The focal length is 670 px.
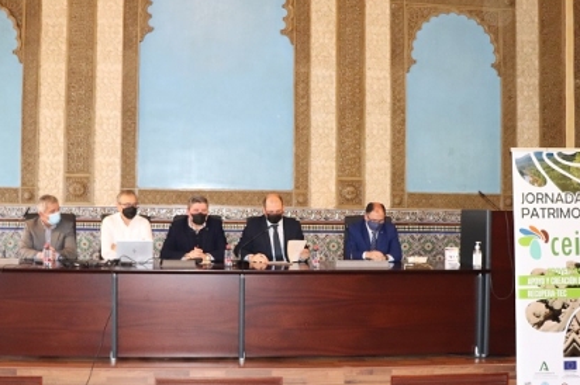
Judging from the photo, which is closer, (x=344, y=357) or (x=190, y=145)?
(x=344, y=357)

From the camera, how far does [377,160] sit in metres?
7.21

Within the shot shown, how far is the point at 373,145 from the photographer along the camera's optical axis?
7.21m

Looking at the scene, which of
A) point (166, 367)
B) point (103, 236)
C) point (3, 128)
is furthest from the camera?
point (3, 128)

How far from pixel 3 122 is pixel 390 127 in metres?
4.02

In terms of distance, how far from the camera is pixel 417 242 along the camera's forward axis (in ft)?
23.6

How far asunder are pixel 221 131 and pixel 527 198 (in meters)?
3.41

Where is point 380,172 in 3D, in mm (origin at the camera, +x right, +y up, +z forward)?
(960, 214, 7204)

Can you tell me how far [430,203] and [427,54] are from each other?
1610 millimetres

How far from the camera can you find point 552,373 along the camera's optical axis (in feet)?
15.0

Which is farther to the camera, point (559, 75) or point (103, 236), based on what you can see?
point (559, 75)

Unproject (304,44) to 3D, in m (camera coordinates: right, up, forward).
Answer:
(0.15, 1.56, 7.18)

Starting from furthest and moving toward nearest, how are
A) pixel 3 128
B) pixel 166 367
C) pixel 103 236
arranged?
pixel 3 128
pixel 103 236
pixel 166 367

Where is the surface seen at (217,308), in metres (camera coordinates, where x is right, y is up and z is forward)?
(-0.50, -0.80, 4.59)

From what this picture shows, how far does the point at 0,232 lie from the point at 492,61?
18.1 feet

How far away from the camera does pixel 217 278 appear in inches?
180

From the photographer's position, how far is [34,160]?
6792 millimetres

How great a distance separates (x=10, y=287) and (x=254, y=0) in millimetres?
4087

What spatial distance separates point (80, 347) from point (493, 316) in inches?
115

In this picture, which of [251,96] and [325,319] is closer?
[325,319]

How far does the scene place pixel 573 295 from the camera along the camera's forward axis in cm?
464

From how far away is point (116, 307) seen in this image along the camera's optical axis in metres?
4.50

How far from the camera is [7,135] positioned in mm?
6798
